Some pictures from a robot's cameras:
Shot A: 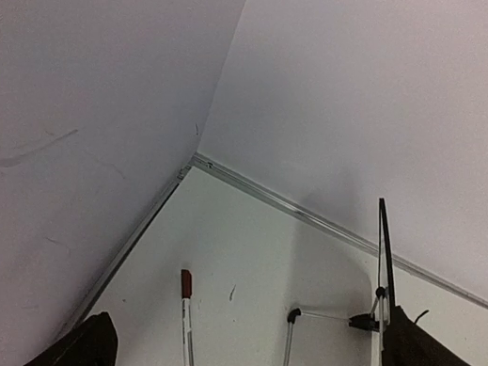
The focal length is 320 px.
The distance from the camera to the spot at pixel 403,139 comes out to 0.464 metres.
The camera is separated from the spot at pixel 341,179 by 0.559 metres.
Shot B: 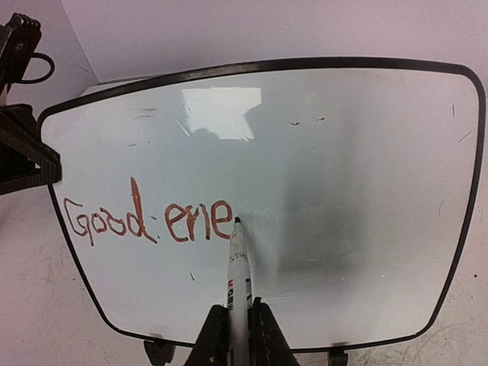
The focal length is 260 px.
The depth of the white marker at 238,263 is 0.113 metres.
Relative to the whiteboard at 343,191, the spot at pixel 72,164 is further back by 0.021 metres.
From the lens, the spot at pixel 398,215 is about 0.133 metres away.
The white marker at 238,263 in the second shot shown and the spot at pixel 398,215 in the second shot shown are 0.098 metres apart.
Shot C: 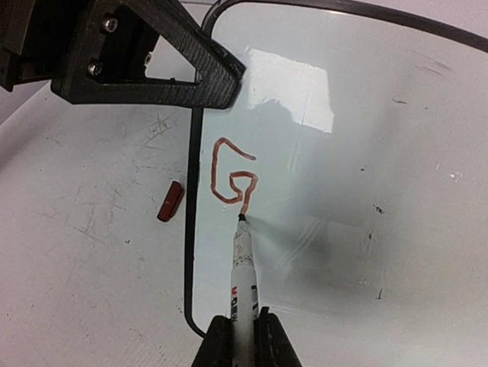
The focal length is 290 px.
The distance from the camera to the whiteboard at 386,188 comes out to 0.115 metres.
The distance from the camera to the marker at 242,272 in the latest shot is 0.108 metres.
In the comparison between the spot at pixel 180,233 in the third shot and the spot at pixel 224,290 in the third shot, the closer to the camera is the spot at pixel 224,290 in the third shot.
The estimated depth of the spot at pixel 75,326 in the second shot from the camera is 0.244 metres.
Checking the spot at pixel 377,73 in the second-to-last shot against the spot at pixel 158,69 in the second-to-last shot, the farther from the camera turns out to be the spot at pixel 158,69 in the second-to-last shot.
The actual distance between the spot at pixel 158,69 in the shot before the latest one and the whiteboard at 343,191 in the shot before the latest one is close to 0.709 metres.
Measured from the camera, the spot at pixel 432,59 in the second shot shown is 0.413 metres away.
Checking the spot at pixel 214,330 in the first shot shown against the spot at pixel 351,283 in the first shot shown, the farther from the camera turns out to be the spot at pixel 351,283 in the first shot shown.
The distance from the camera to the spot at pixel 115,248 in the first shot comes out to 0.416 metres.
